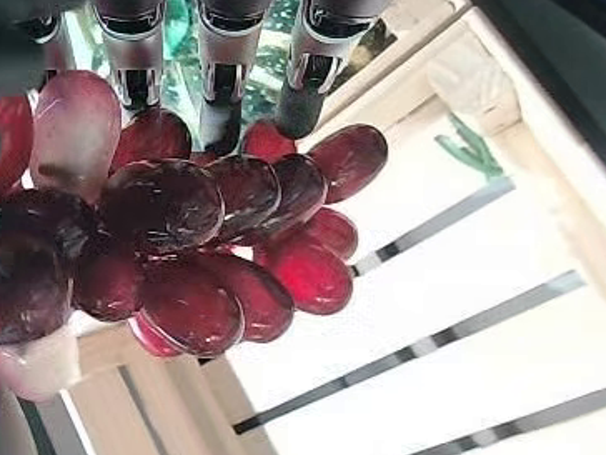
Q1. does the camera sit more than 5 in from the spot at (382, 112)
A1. Yes

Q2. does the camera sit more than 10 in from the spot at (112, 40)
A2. No

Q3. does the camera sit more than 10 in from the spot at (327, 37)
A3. No

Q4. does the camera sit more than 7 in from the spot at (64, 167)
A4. No

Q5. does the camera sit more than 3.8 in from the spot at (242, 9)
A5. Yes

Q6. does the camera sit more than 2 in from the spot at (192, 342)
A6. Yes

